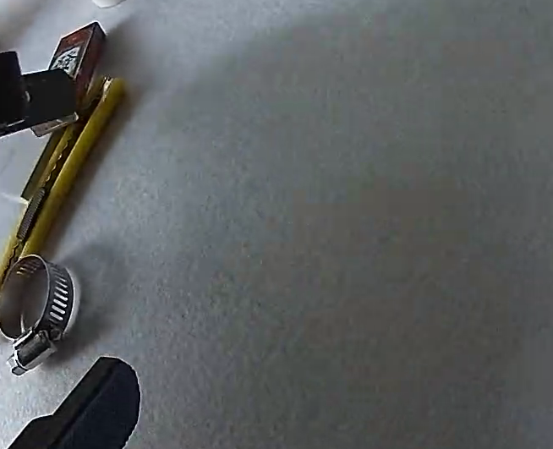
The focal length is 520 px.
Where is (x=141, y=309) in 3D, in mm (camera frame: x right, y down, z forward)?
(-45, 28, 168)

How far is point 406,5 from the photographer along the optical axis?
170mm

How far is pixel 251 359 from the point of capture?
5.68 inches

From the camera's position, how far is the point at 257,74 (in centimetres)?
18.6

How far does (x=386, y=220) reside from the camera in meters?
0.143

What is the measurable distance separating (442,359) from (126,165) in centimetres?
13.7

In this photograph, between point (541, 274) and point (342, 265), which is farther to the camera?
point (342, 265)

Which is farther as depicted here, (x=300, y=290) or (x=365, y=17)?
(x=365, y=17)

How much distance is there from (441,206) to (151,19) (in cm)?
17.0

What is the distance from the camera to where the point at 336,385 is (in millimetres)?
131

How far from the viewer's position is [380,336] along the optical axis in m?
0.131

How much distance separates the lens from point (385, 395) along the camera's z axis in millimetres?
125

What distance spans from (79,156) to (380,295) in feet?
0.451

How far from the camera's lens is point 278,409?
0.444ft

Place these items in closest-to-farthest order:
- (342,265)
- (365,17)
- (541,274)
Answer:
(541,274) → (342,265) → (365,17)

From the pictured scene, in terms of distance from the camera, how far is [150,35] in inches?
8.94

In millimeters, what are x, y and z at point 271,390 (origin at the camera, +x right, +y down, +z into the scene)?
(-2, 45, 138)

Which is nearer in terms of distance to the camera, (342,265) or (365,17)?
(342,265)

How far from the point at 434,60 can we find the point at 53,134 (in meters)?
0.159

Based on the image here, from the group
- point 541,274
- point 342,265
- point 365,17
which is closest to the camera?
point 541,274

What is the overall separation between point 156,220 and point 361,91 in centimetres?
8.2

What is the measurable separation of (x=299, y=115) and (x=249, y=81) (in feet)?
0.096

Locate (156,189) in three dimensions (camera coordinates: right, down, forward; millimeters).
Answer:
(-43, -12, 185)
